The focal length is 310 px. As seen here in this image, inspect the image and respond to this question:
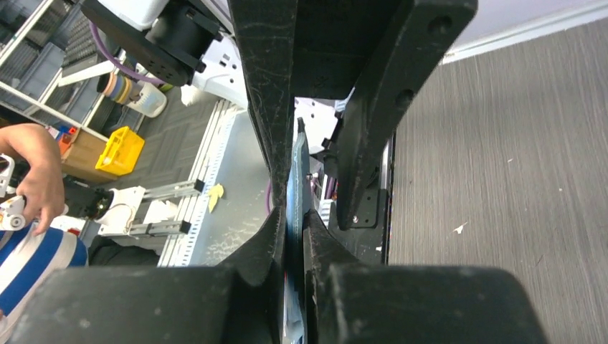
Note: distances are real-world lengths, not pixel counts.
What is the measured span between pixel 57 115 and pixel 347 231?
350.5cm

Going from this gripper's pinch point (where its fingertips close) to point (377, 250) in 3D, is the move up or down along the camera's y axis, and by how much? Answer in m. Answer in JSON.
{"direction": "down", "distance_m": 0.098}

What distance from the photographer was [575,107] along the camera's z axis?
417 mm

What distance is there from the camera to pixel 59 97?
3.07 m

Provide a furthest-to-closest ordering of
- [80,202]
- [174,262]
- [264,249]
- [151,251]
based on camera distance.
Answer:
1. [151,251]
2. [80,202]
3. [174,262]
4. [264,249]

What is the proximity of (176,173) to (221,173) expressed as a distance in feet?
6.56

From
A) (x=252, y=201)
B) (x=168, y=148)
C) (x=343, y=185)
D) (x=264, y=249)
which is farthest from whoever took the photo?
(x=168, y=148)

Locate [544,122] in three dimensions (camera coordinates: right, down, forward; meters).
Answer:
(0.343, -0.074, 0.430)

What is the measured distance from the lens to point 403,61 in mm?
115

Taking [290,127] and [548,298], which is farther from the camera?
[548,298]

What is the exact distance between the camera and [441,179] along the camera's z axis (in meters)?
0.48

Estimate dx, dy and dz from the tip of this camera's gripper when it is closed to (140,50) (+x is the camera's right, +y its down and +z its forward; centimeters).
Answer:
(-17.3, -15.6, 18.9)

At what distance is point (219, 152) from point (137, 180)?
99.37 inches

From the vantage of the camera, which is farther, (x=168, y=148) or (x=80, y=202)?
(x=168, y=148)

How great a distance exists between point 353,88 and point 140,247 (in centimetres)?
99.2

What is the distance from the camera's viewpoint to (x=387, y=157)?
1.807 ft

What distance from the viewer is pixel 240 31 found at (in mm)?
104

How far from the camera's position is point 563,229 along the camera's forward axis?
366mm

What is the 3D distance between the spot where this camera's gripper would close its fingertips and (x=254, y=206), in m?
0.55

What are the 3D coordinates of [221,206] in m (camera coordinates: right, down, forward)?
(-0.189, 0.073, 0.749)

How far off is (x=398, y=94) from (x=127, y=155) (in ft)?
11.60

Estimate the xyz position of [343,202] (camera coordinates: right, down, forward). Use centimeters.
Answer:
(2.3, 1.4, 16.9)

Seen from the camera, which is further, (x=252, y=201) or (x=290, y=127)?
(x=252, y=201)

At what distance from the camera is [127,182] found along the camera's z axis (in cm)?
311.2

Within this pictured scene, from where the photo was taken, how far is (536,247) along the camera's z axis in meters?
0.37

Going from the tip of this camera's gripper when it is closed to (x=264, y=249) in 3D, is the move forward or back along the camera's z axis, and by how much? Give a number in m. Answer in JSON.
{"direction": "back", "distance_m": 0.059}

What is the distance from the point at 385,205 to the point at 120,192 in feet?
2.62
